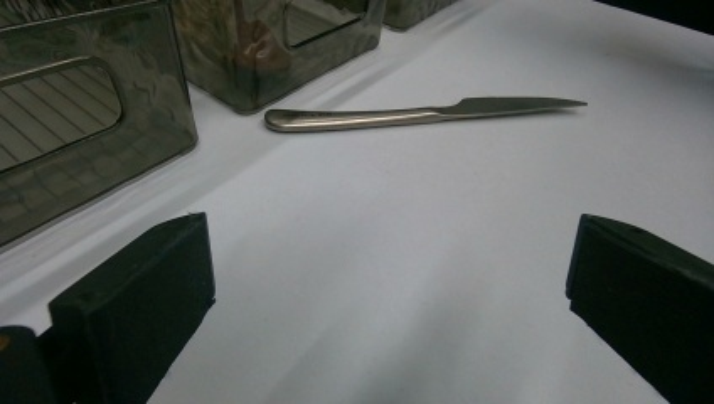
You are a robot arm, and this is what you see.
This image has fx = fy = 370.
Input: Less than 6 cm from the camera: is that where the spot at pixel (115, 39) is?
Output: no
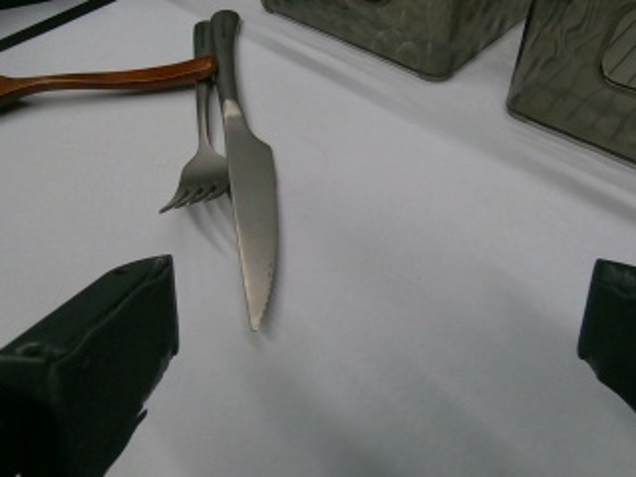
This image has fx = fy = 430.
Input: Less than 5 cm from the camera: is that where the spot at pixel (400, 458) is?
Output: no
